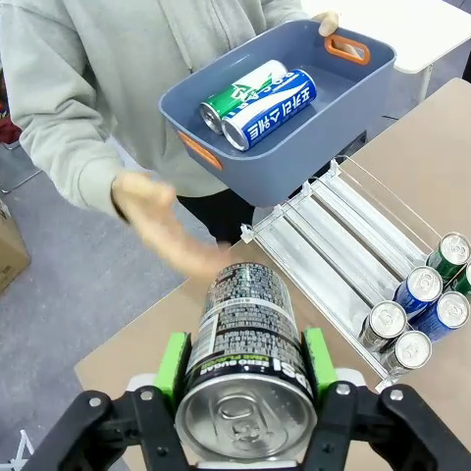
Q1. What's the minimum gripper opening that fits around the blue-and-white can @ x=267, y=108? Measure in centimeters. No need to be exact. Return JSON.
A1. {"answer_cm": 5}

